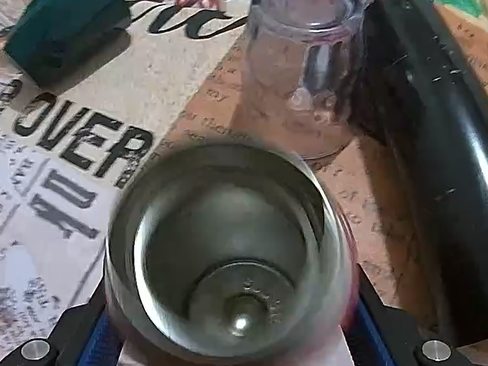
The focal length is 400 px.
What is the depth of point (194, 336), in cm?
8.4
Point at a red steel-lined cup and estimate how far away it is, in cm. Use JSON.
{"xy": [226, 254], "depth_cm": 9.2}
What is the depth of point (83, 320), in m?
0.09
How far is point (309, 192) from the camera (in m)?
0.09
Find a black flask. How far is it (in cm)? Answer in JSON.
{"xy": [448, 186], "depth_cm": 15.2}
